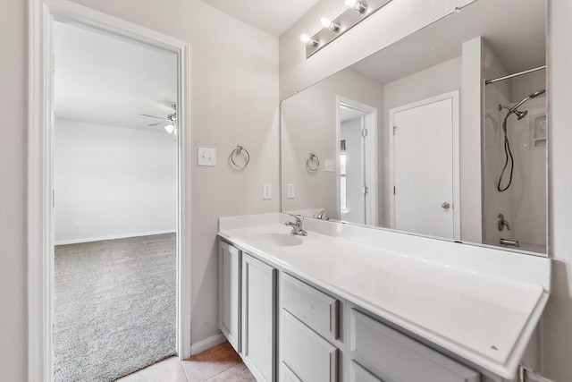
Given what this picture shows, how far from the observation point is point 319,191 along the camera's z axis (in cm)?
169

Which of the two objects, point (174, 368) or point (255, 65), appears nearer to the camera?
point (174, 368)

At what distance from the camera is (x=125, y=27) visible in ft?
4.22

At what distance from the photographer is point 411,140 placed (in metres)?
1.13

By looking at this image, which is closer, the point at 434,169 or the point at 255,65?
the point at 434,169

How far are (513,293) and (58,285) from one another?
12.5 ft

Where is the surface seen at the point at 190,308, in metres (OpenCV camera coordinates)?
(-0.64, 0.79, 1.52)

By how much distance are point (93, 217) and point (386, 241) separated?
565 centimetres

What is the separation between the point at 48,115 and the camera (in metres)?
1.13

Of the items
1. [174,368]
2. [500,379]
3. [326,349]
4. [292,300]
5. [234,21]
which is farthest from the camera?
[234,21]

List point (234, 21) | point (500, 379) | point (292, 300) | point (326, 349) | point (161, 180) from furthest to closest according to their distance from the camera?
1. point (161, 180)
2. point (234, 21)
3. point (292, 300)
4. point (326, 349)
5. point (500, 379)

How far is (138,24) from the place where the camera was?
52.3 inches

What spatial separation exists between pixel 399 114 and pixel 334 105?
1.62 feet

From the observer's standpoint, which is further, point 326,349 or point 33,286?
point 33,286

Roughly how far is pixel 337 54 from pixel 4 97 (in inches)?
67.9

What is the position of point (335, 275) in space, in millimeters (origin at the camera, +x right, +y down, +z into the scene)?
(187, 317, 851)

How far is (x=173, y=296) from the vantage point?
2.29m

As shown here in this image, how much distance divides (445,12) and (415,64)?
0.21m

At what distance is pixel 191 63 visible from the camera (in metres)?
1.52

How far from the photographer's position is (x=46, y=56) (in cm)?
111

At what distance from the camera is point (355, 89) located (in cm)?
138

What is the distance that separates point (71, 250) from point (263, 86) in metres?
4.56

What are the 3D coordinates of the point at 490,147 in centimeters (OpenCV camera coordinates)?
(79, -17, 88)
